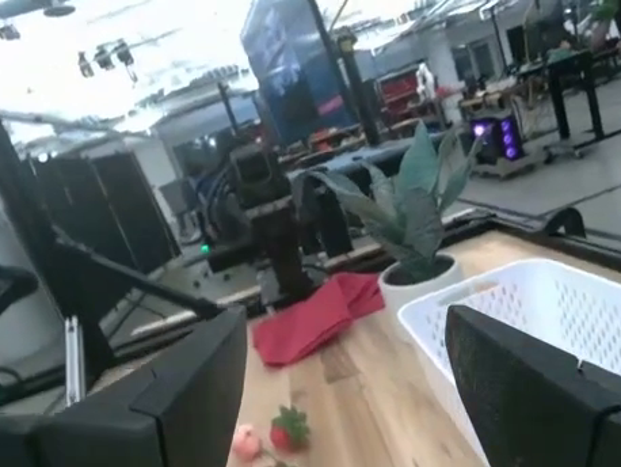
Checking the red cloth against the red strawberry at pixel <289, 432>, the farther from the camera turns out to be the red cloth.
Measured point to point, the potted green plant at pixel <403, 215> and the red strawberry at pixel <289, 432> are 25 cm apart.
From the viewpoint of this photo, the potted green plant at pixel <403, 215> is 47 cm away.
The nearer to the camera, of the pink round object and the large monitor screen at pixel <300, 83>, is the pink round object.
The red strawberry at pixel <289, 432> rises 3 cm from the tabletop.
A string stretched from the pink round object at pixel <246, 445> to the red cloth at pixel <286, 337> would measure 22 cm.
